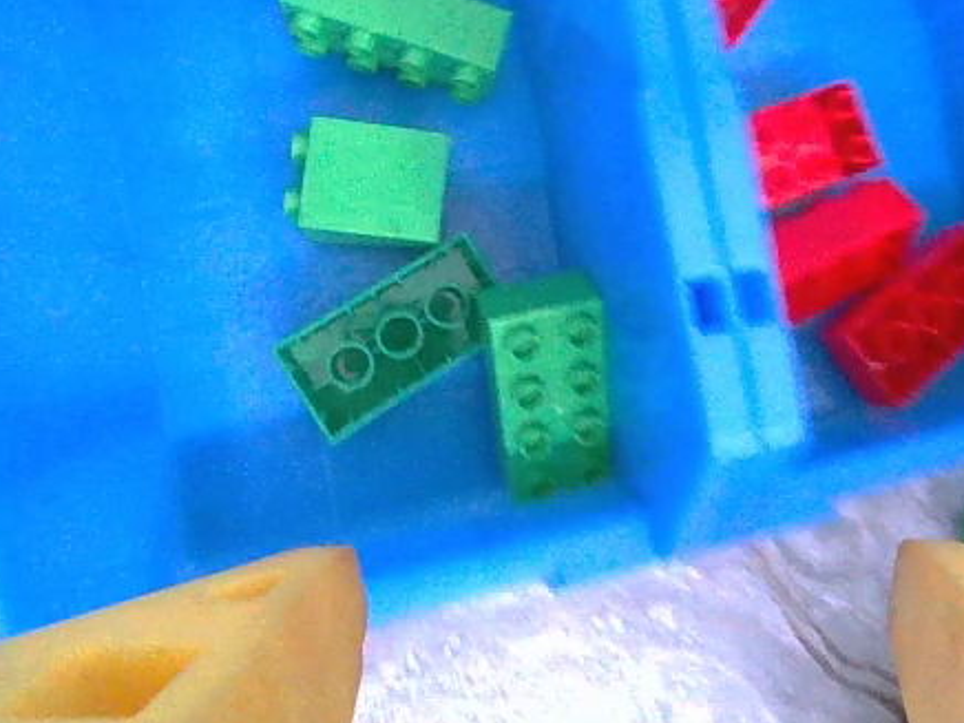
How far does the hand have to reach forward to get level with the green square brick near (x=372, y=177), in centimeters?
16.0 cm from the fingertips.
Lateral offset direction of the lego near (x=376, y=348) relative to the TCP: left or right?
That's left.
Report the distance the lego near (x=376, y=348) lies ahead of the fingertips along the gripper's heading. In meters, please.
0.148 m forward.
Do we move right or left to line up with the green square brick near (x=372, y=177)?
Left, I think.
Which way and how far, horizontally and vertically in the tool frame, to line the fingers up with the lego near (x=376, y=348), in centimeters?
You'd move 7.1 cm left and 5.8 cm down.
